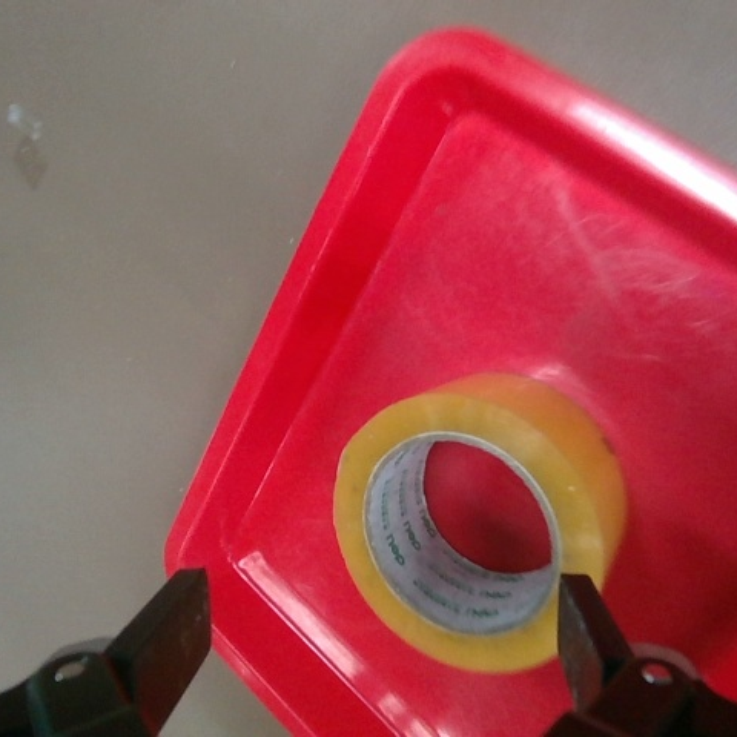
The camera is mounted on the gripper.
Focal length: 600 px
Centering the tool tip on the tape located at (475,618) calls for a sideways translation of 0.030 meters to the right.
In the wrist view, the vertical jog that puts the tool tip in line with the tape is 0.050 meters down.
The remaining forward travel before the fingers are even with the tape is 0.072 meters.
